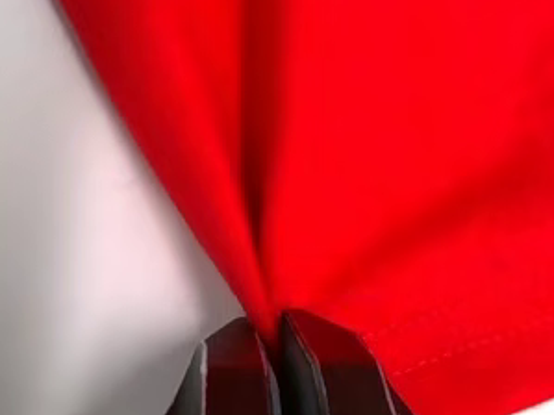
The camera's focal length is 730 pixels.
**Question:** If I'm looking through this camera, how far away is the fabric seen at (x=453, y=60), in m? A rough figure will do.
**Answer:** 0.11

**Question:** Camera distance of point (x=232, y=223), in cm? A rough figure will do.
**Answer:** 9

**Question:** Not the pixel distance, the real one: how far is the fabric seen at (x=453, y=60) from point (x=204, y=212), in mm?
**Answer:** 45

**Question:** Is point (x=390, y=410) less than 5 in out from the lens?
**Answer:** Yes.

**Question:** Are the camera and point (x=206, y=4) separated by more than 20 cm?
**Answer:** No.

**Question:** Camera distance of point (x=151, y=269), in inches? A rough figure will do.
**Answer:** 4

